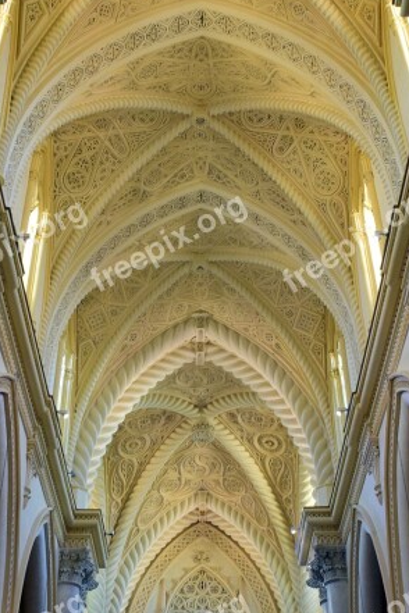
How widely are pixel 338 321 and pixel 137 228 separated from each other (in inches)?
147

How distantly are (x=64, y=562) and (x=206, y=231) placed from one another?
20.1 feet

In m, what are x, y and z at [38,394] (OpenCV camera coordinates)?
(-2.19, 1.15, 12.62)

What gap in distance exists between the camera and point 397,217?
10454 millimetres

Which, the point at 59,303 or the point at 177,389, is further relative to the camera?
the point at 177,389

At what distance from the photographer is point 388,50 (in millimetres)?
12218

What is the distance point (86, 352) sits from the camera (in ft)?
57.4

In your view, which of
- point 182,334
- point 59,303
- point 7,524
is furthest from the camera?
point 182,334

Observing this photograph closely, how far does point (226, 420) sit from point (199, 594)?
217 inches

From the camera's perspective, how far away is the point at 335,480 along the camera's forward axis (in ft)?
49.5

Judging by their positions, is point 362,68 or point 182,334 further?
point 182,334

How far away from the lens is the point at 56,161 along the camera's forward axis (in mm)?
14898

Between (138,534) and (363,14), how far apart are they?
600 inches

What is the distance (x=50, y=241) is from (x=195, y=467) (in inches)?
417

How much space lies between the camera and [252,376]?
61.3 feet

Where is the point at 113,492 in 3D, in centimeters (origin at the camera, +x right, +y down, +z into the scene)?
(-212, 433, 2234)

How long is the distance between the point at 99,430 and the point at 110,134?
17.7 ft

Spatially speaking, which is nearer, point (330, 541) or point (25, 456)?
point (25, 456)

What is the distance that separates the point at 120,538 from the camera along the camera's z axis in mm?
22287

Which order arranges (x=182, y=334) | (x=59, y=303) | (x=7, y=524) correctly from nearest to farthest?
(x=7, y=524)
(x=59, y=303)
(x=182, y=334)

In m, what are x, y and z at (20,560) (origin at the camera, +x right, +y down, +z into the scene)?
(-2.31, 3.19, 12.07)

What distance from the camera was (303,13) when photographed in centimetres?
1298

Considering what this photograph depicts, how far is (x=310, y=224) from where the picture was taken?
1538 centimetres
